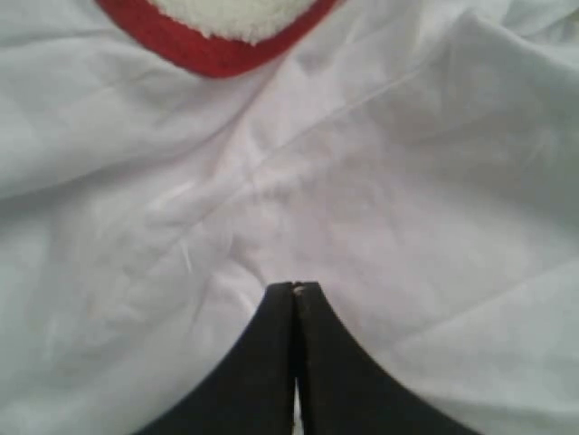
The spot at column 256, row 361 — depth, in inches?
3.1 in

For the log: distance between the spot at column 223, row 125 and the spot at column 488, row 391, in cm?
14.2 cm

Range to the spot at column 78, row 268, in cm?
16.8 cm

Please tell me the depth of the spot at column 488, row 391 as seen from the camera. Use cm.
17.2 cm

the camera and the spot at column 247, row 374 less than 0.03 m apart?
No

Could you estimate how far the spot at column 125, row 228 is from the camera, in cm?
16.4 cm

